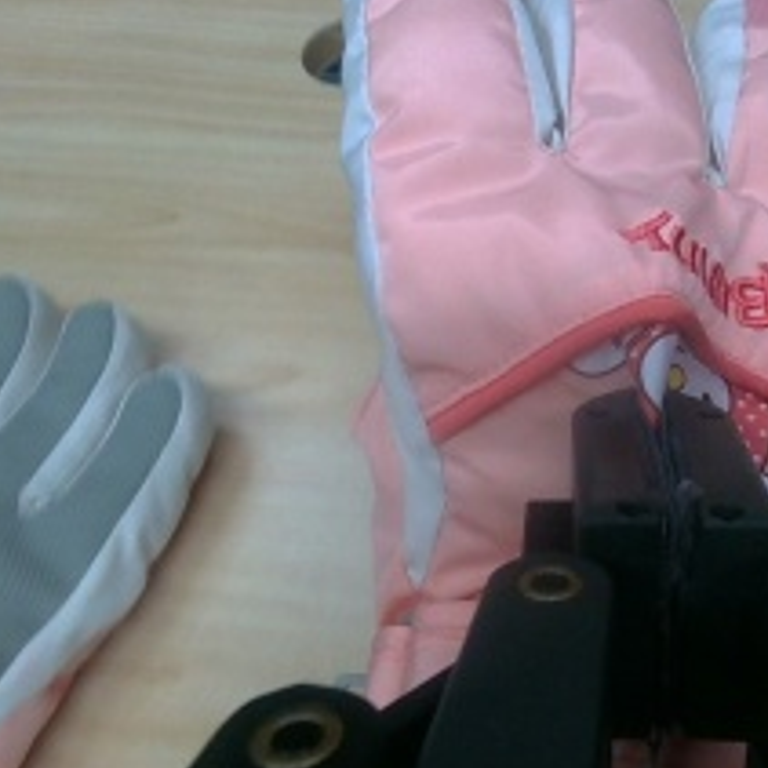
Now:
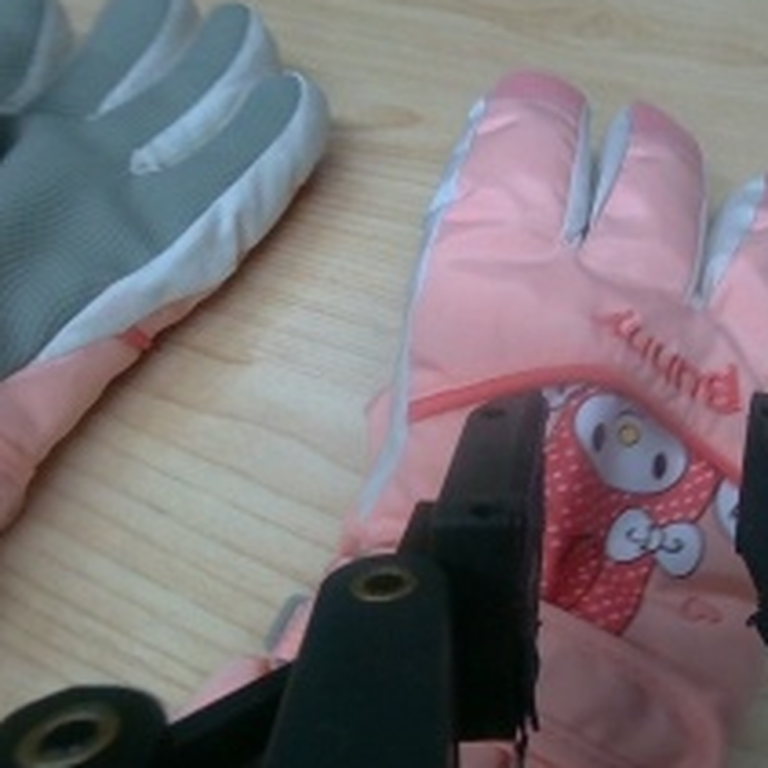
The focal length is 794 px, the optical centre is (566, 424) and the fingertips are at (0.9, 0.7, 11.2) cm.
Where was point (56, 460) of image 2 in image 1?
out of view
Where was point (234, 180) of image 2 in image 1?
[131, 499]
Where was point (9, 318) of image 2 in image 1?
out of view
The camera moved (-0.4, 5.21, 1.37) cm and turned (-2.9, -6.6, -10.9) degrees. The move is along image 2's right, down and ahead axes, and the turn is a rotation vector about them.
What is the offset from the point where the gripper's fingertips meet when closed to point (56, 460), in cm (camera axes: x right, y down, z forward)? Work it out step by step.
In image 1: out of view, so can't triangulate
Depth by eye: about 19.3 cm
Right of the camera = (x - centre x) * depth / focal length = (56 - 566) * 19.3 / 794 = -12.4 cm
Down from the camera = (y - centre y) * depth / focal length = (460 - 424) * 19.3 / 794 = 0.9 cm
From the fingertips = (right, down, depth) - fingertips = (-12.4, 0.9, 19.3) - (0.9, 0.7, 11.2) = (-13.3, 0.2, 8.1) cm
Between the fingers? no
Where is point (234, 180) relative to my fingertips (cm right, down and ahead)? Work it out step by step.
In image 1: (131, 499)
Lens distortion: small
With the camera's turn undone = (131, 499) rotated by (2.9, 6.6, 10.9) degrees = (241, 385)
Disparity in y = 385 - 180 = 205 px
Pixels from centre = 385 - 424 = -39 px
Depth = (focal length * move down - pixels from centre * move ahead) / disparity = (794 * 5.21 - (-39) * 1.37) / 205 = (4136.74 - (-53.43)) / 205 = 4190.17 / 205 = 20.4 cm
Right of the camera = (x - centre x) * depth / focal length = (234 - 566) * 20.4 / 794 = -8.5 cm
Down from the camera = (y - centre y) * depth / focal length = (180 - 424) * 20.4 / 794 = -6.3 cm
From the fingertips = (right, down, depth) - fingertips = (-8.5, -6.3, 20.4) - (0.9, 0.7, 11.2) = (-9.4, -7.0, 9.2) cm
Between the fingers? no
